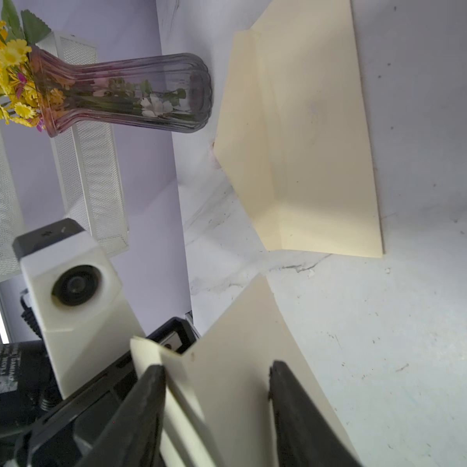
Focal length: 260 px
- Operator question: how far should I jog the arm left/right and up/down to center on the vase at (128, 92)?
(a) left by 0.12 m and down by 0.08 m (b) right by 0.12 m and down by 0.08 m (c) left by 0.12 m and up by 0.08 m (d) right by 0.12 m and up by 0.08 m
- (c) left by 0.12 m and up by 0.08 m
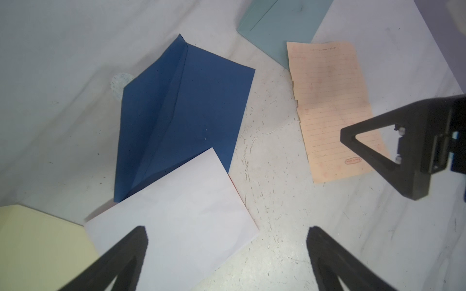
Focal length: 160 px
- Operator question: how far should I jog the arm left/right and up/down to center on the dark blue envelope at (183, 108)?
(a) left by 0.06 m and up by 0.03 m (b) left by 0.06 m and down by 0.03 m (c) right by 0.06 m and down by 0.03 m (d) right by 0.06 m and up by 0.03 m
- (a) left by 0.06 m and up by 0.03 m
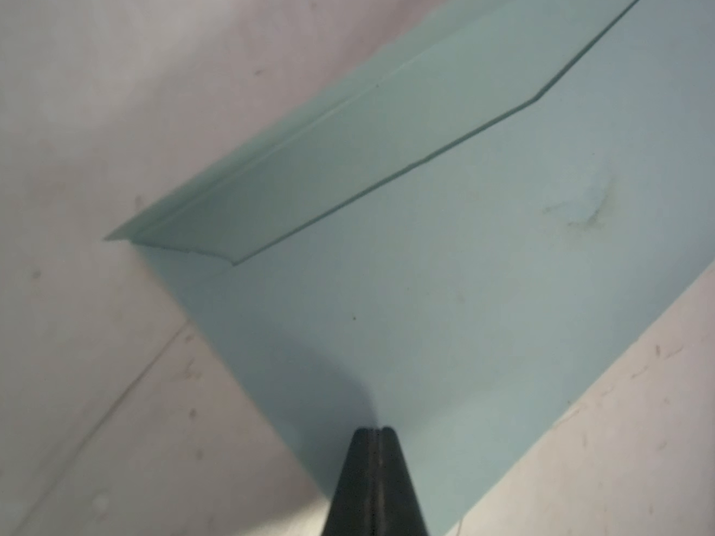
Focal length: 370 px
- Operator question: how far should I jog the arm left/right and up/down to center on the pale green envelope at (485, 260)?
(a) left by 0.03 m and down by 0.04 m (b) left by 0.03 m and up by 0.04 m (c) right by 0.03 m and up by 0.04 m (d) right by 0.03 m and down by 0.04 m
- (c) right by 0.03 m and up by 0.04 m
